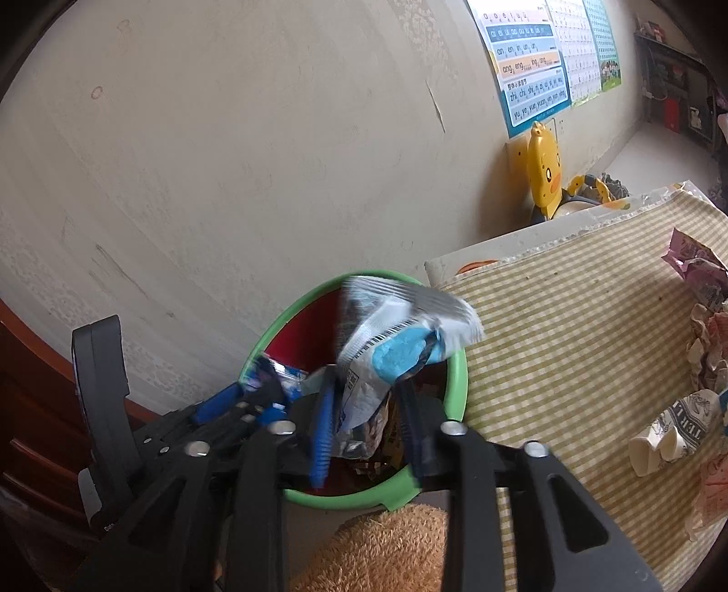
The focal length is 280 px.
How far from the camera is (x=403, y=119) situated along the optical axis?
0.393m

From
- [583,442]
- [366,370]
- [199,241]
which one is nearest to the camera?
[366,370]

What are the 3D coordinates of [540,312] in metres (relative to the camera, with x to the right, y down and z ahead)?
(0.163, 0.005, 0.222)

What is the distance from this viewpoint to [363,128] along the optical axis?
0.376m

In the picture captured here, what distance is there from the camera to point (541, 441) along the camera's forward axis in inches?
6.44

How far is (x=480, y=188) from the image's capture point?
0.557 meters

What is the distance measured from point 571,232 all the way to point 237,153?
0.439m

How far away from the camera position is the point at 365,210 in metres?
0.469

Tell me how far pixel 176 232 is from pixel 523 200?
2.661 ft

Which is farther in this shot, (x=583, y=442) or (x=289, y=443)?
(x=583, y=442)

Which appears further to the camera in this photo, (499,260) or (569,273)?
(499,260)

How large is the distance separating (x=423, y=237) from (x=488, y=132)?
288 millimetres

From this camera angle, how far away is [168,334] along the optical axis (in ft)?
1.364

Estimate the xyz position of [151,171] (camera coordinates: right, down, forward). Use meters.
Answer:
(-0.290, -0.184, 0.265)

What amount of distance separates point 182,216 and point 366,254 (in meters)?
0.333

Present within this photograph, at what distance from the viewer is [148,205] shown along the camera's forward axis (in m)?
0.289

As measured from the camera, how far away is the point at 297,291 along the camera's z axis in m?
0.501

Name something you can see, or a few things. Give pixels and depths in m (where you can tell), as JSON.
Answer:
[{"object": "crushed paper cup", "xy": [669, 432]}, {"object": "pink wrapper", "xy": [696, 264]}, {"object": "checked tablecloth", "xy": [568, 328], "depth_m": 0.201}]
